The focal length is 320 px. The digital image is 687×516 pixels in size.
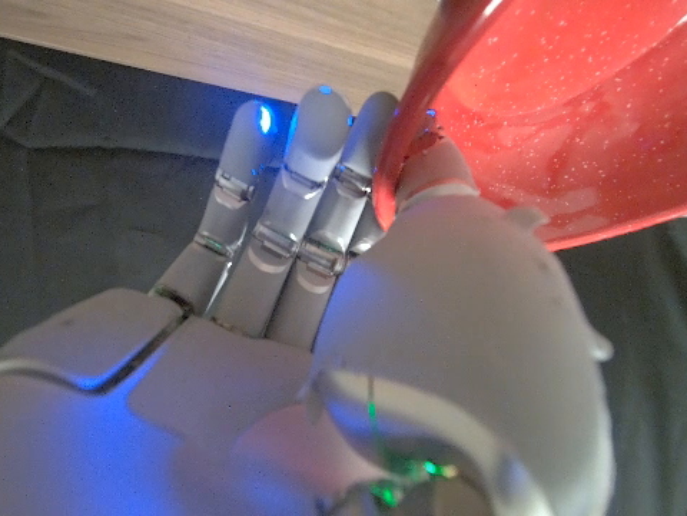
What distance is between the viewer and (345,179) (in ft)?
0.356

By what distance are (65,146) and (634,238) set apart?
0.882 metres

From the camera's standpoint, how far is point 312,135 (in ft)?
0.318

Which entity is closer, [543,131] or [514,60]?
[514,60]

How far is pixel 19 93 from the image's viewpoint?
0.326 meters

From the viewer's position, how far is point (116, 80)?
348mm

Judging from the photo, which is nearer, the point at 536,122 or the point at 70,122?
the point at 536,122

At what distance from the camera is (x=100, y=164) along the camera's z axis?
362 mm

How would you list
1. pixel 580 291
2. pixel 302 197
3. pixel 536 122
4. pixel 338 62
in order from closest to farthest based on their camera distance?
pixel 302 197
pixel 536 122
pixel 338 62
pixel 580 291

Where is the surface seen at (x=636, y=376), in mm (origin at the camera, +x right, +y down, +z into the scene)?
(534, 203, 651)

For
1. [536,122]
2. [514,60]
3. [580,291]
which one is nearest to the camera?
[514,60]

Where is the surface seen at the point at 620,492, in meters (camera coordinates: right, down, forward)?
(0.533, 0.423, 0.676)

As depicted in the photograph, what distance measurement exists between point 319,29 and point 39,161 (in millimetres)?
367

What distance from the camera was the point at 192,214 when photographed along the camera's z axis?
1.303ft

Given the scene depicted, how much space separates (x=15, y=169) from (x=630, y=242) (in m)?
0.930

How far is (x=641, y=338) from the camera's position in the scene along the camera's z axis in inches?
25.35

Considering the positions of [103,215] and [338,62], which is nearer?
[338,62]

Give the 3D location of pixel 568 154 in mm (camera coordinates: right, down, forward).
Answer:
(101, -43, 159)

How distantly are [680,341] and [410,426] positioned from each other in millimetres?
855

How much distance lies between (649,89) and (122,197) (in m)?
0.460

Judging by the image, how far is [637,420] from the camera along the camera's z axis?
0.664 metres

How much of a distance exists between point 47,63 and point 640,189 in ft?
1.709

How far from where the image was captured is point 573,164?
0.525 feet
